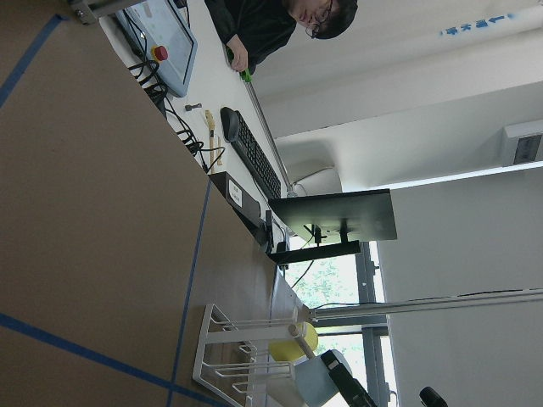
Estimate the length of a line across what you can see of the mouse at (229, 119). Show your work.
Physical size ≈ 10.1 cm
Edges: (227, 107), (233, 140)
Size in pixels = √((233 − 227)² + (140 − 107)²) = 34 px
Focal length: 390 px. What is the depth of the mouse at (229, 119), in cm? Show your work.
Depth = focal length × physical size ÷ size in pixels = 390 × 10.1 ÷ 34 = 115.9 cm
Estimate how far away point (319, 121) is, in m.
2.412
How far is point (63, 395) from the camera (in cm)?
40.5
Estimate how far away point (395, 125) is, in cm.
233.2
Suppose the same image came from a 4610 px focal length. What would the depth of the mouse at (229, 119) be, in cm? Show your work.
Depth = focal length × physical size ÷ size in pixels = 4610 × 10.1 ÷ 34 = 1369.4 cm
